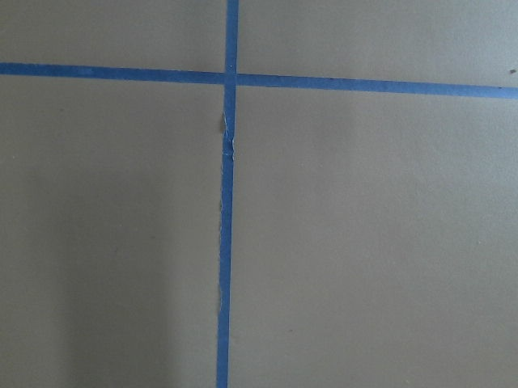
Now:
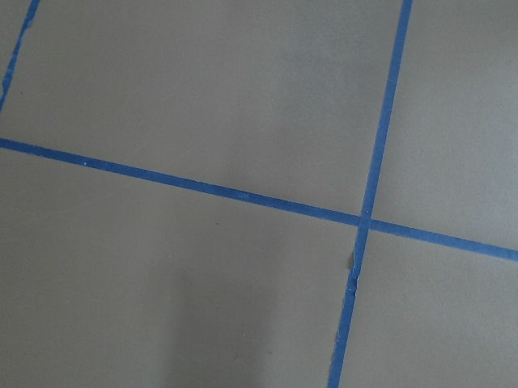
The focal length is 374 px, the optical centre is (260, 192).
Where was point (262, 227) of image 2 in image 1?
[116, 104]
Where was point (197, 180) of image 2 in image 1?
[26, 63]
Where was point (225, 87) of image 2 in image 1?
out of view
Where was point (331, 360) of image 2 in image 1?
[219, 230]
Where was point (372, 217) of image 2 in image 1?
[238, 72]
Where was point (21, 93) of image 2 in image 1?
out of view
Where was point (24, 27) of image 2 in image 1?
out of view
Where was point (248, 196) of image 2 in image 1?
[92, 70]
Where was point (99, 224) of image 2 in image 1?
out of view
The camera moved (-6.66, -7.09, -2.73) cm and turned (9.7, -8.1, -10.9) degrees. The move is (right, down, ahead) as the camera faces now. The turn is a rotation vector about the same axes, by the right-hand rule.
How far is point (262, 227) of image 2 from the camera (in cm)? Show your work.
In image 1: (116, 104)
Lens distortion: small
Without the rotation = (116, 104) rotated by (-9.7, 8.1, 10.9) degrees = (189, 152)
Parallax in y = 152 − 227 = -75 px
Pixels from centre = 152 − 192 = -40 px
Depth = (focal length × move down − pixels from centre × move ahead) ÷ parallax = (374 × (-7.09) − (-40) × (-2.73)) ÷ (-75) = (-2651.66 − 109.2) ÷ (-75) = -2760.86 ÷ (-75) = 36.8 cm
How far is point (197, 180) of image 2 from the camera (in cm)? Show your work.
In image 1: (26, 63)
Lens distortion: small
Without the rotation = (26, 63) rotated by (-9.7, 8.1, 10.9) degrees = (122, 104)
Parallax in y = 104 − 180 = -76 px
Pixels from centre = 104 − 192 = -88 px
Depth = (focal length × move down − pixels from centre × move ahead) ÷ parallax = (374 × (-7.09) − (-88) × (-2.73)) ÷ (-76) = (-2651.66 − 240.24) ÷ (-76) = -2891.9 ÷ (-76) = 38.1 cm
